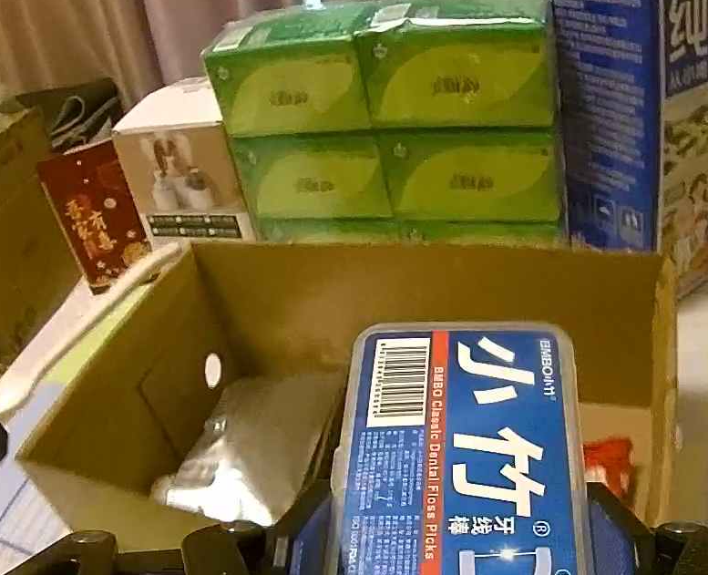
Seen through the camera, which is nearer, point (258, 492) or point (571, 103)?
point (258, 492)

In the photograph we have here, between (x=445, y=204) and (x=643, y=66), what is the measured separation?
0.190m

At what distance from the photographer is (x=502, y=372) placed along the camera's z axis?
14.3cm

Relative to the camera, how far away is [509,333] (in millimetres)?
151

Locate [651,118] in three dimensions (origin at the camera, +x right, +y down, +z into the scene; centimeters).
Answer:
(19.2, -11.4, 41.0)

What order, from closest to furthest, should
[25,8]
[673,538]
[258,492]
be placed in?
[673,538] → [258,492] → [25,8]

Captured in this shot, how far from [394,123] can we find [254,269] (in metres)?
0.147

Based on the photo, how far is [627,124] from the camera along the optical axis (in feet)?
1.410

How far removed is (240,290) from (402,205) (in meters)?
0.144

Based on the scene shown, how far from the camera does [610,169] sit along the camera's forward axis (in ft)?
1.522

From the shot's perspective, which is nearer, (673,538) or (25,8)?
(673,538)

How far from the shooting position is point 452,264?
42.0cm

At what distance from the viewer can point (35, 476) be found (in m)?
0.344

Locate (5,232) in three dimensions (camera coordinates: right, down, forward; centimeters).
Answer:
(-70.7, -11.8, 124.8)

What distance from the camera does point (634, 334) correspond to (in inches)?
15.68

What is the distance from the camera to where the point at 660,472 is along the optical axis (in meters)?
0.244

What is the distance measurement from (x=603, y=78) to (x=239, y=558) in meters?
0.427
